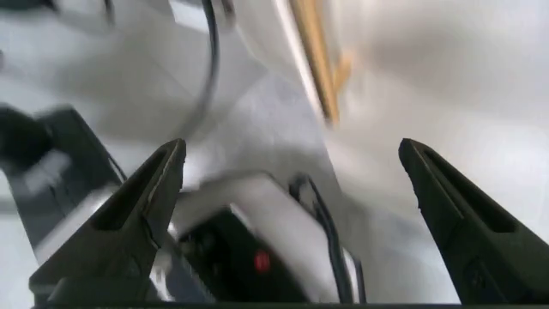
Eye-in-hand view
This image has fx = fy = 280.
[request] Which is nearer in depth, pixel (179, 219) or pixel (214, 93)? Use a full sentence.
[reply] Between pixel (179, 219) and pixel (214, 93), the one that comes first in depth is pixel (179, 219).
[request] What's the depth of pixel (40, 238) in this frame? Use a full sentence.
[reply] The range from the camera to pixel (40, 238) is 17.3 inches.
[request] does pixel (202, 130) sit closer to the lens than pixel (55, 178) does
Return a boolean.
[reply] False
[request] How far off is pixel (55, 178) from pixel (128, 164)? Use a full sentence.
[reply] Going straight from pixel (128, 164) to pixel (55, 178) covers 19.0 inches.
[request] What's the z-distance of pixel (128, 164) from the camera? Use a full sentence.
[reply] The depth of pixel (128, 164) is 37.1 inches.
